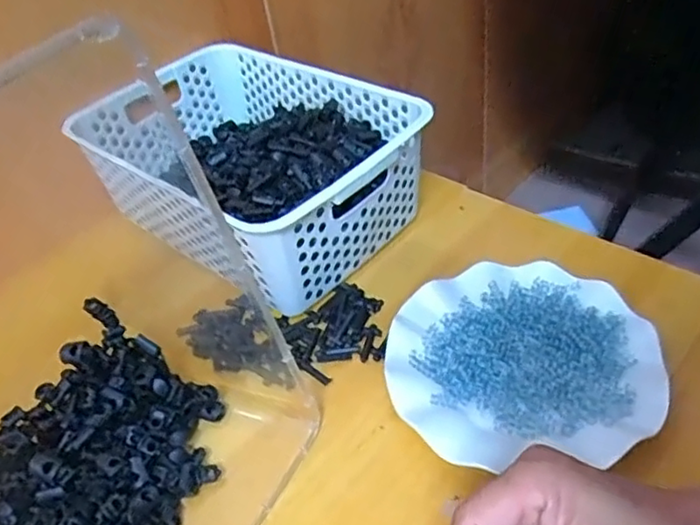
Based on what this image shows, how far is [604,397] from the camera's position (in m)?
0.423

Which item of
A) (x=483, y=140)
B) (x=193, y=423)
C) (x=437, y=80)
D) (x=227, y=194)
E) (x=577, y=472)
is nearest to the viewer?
(x=577, y=472)

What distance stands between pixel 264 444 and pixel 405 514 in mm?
111

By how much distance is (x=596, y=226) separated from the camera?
4.249 feet

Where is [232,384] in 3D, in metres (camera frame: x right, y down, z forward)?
(-0.090, 0.094, 0.491)

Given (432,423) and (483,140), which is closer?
(432,423)

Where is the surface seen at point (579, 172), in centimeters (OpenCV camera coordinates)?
(52.3, -20.4, 145.3)

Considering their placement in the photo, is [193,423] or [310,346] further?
[310,346]

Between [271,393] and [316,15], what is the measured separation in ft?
2.081

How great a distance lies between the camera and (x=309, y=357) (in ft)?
1.650

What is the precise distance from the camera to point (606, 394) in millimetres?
423

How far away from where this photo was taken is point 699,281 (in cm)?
52.5

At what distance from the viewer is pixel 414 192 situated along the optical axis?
57.8 centimetres

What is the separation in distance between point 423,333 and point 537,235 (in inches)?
6.89

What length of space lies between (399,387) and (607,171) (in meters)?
1.149

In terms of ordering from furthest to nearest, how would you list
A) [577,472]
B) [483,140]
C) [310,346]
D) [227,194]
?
[483,140], [227,194], [310,346], [577,472]

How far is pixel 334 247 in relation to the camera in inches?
20.32

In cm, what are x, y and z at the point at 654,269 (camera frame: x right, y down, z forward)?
(25.9, 0.6, 54.2)

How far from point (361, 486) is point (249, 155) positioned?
315mm

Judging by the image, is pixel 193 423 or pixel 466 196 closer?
pixel 193 423

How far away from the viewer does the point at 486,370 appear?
0.449m

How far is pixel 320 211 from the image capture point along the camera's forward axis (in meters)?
0.479

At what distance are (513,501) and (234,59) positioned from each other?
550 mm
